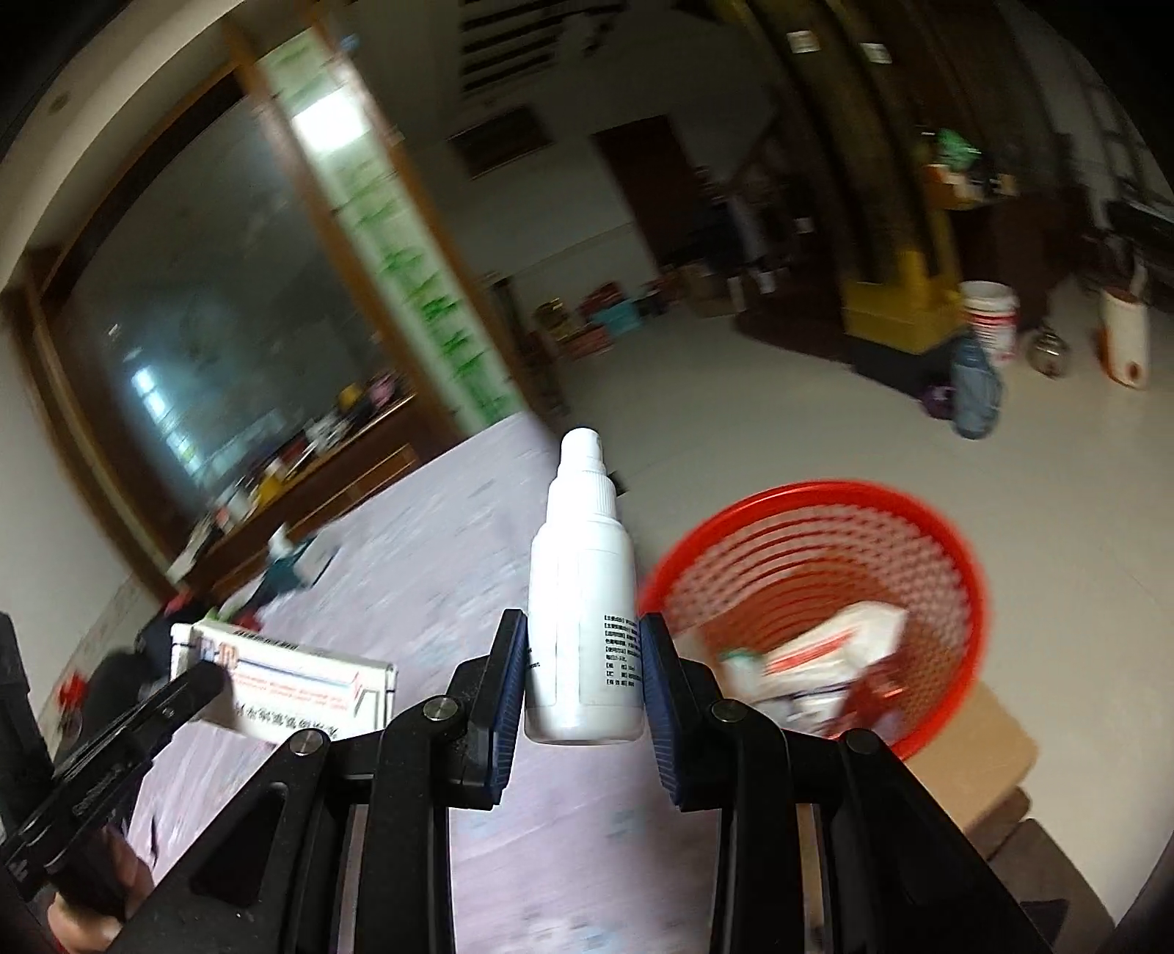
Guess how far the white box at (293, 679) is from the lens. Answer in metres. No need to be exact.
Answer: About 0.17 metres from the camera.
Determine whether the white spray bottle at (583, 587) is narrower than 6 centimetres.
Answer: yes
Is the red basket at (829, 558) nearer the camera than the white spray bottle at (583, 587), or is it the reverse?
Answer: Looks like the white spray bottle.
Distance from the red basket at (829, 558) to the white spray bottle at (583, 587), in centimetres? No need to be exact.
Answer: Somewhere around 25 centimetres.
